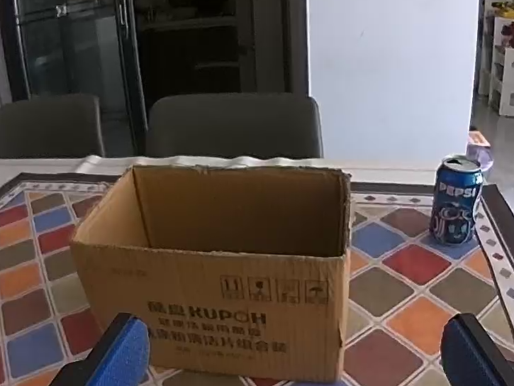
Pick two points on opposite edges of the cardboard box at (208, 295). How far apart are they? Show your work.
True size ≈ 20.2 cm
Edges: (206, 371), (212, 168)
Size in pixels = √((212 − 206)² + (371 − 168)²) = 203 px
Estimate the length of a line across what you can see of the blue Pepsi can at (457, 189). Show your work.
True size ≈ 11.8 cm
Edges: (447, 244), (464, 156)
Size in pixels = √((464 − 447)² + (244 − 156)²) = 90 px
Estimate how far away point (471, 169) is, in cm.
52.0
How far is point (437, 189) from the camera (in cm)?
55.0
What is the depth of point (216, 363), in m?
0.378
